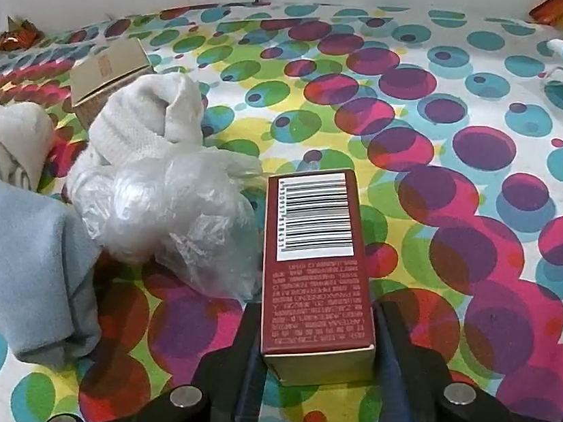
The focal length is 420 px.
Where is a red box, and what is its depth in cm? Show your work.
Location: (315, 314)
Edges: (263, 280), (366, 276)
Size in pixels = sqrt((366 - 263)**2 + (280 - 276)**2) = 103 px
Actual size ~ 2.9 cm
Distance = focal length * actual size / size in pixels = 420 * 2.9 / 103 = 11.8 cm
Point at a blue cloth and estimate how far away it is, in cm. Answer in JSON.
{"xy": [20, 256], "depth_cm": 11.6}
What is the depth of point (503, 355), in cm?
11.7
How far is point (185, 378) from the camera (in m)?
0.127
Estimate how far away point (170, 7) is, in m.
0.333
